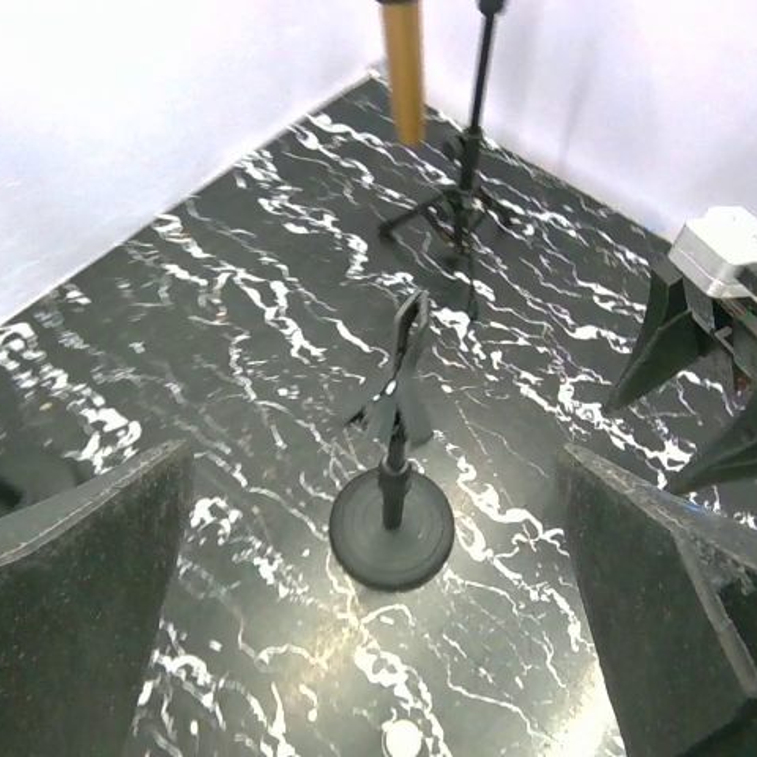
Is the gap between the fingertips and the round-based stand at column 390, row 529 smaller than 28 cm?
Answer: no
